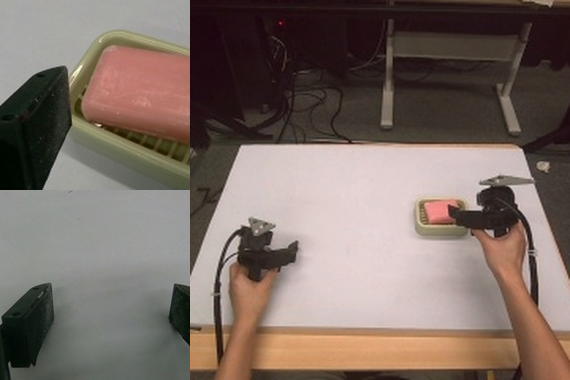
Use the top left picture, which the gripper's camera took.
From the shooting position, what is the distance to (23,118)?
74 millimetres

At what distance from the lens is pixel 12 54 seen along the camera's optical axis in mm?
274

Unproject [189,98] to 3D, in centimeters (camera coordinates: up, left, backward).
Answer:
(-0.2, -5.5, -15.6)

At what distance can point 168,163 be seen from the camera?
156mm

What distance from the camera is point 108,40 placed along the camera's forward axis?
0.212 m

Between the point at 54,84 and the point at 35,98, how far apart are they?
1.1 centimetres

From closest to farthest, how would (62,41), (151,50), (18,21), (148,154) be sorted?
(148,154), (151,50), (62,41), (18,21)

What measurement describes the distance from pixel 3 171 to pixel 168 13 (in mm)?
220

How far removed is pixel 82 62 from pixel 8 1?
15.7cm

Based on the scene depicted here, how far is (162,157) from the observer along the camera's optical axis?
0.159 m

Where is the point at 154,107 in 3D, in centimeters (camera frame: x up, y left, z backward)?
(-0.7, -3.5, -15.9)

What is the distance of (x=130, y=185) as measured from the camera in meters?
0.187

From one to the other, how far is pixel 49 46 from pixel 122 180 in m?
0.141

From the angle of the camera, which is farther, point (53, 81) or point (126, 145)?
point (126, 145)

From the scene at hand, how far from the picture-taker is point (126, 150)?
16.8 centimetres

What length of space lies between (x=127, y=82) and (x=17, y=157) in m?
0.107

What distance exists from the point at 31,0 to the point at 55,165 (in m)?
0.183

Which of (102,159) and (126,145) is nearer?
(126,145)

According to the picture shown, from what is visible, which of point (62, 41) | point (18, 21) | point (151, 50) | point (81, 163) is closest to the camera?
point (151, 50)

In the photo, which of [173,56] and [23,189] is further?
[173,56]

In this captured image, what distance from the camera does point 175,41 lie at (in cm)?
23.4

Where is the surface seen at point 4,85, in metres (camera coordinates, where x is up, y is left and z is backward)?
(0.009, 0.076, -0.257)

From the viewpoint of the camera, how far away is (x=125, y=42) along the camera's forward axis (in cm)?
21.1
